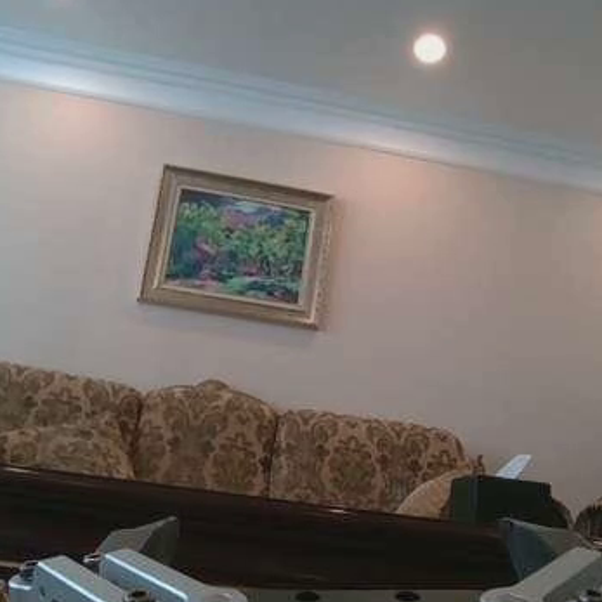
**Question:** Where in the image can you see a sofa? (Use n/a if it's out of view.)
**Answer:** <195, 441>

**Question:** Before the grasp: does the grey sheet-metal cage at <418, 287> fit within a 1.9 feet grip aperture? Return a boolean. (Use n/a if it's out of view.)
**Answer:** n/a

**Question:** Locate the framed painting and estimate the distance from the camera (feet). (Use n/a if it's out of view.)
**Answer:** <240, 245>, 10.4 feet

